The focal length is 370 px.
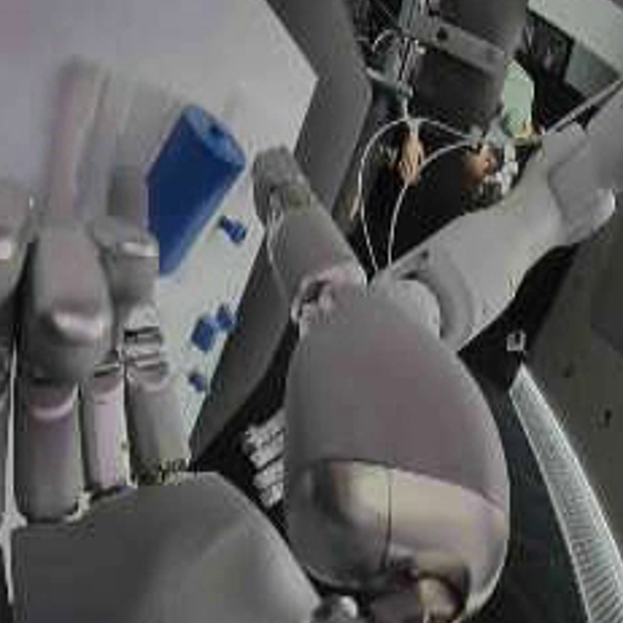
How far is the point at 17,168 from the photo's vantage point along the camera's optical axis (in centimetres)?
8.8

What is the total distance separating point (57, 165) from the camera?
10.5 cm

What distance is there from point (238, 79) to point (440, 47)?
1181mm

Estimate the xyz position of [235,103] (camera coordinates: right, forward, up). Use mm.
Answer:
(-43, 208, 104)

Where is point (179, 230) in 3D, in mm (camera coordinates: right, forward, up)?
(-60, 157, 30)

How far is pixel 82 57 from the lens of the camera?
3.75 inches

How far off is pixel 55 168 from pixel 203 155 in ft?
0.208

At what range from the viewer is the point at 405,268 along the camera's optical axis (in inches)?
16.37

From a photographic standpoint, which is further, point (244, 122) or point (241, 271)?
point (241, 271)

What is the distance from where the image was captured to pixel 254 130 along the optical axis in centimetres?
24.8

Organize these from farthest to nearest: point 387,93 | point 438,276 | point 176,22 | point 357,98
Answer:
point 387,93, point 357,98, point 438,276, point 176,22

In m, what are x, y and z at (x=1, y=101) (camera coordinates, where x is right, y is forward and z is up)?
(-0.091, 0.073, 0.052)

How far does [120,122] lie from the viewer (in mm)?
126

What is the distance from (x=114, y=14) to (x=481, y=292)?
16.08 inches

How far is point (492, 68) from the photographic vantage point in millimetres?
1070

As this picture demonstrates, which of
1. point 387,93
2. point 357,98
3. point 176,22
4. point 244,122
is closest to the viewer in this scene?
point 176,22

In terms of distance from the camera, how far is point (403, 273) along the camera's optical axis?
0.418 m

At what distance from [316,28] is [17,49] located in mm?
273

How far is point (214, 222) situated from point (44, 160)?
0.470ft

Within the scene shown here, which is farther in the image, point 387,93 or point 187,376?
point 387,93

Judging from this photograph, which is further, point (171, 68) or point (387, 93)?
point (387, 93)

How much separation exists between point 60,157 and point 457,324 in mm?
398

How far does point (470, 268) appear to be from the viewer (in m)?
0.408
